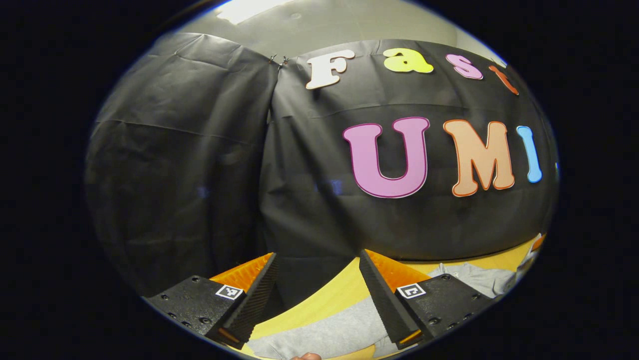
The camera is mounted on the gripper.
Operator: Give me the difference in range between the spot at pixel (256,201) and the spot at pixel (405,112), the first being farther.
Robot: about 8.9 inches
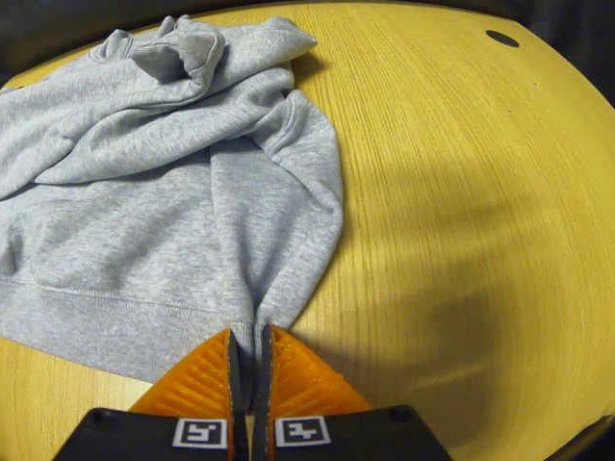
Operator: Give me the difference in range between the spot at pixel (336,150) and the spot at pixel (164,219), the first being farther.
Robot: about 1.2 inches
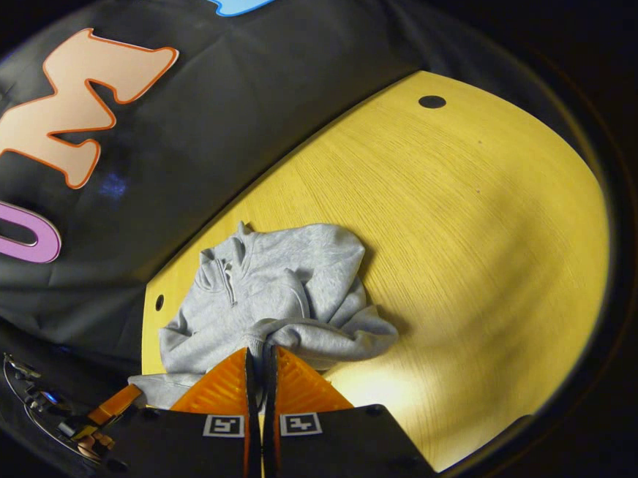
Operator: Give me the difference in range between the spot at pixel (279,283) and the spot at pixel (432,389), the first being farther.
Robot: about 4.0 inches
